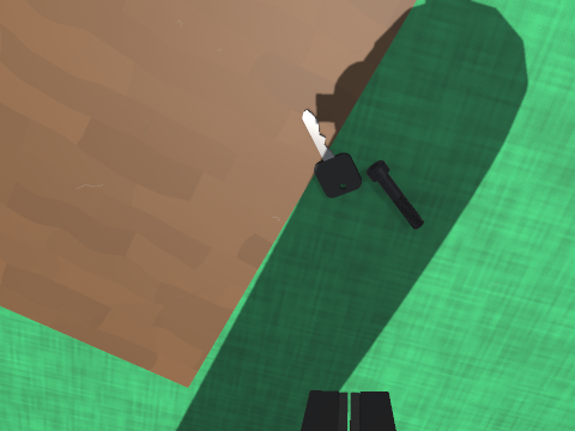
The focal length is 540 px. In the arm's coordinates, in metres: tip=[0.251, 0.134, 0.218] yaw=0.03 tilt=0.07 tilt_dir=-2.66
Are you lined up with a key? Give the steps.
Key: at (332, 164)
Spot straight below the gripper: (374, 155)
Offset right in the picture ≈ -0.023 m
Offset up in the picture ≈ -0.005 m
Picture right, in the arm's axes = (cos(yaw), sin(yaw)) = (cos(0.03), sin(0.03)) = (1.000, 0.030)
Picture up, in the arm's axes = (-sin(yaw), cos(yaw)) = (-0.030, 1.000)
Move = offset right × picture right + offset up × picture up = -0.023 × (1.000, 0.030) + (-0.005) × (-0.030, 1.000) = (-0.023, -0.006) m
New position = tip + move = (0.251, 0.134) + (-0.023, -0.006) = (0.228, 0.128) m
Length of the move = √((-0.023)² + (-0.006)²) = 0.024 m
Lined up (within 0.02 m)? 0.024 ≥ 0.02, so no
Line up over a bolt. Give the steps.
Bolt: at (394, 193)
Spot straight below the gripper: (374, 155)
Offset right in the picture ≈ 0.012 m
Offset up in the picture ≈ -0.018 m
Picture right, in the arm's axes = (cos(yaw), sin(yaw)) = (cos(0.03), sin(0.03)) = (1.000, 0.030)
Picture up, in the arm's axes = (-sin(yaw), cos(yaw)) = (-0.030, 1.000)
Move = offset right × picture right + offset up × picture up = 0.012 × (1.000, 0.030) + (-0.018) × (-0.030, 1.000) = (0.013, -0.018) m
New position = tip + move = (0.251, 0.134) + (0.013, -0.018) = (0.264, 0.116) m
Length of the move = √(0.013² + (-0.018)²) = 0.022 m
Lined up before moving (within 0.02 m)? 0.022 ≥ 0.02, so no
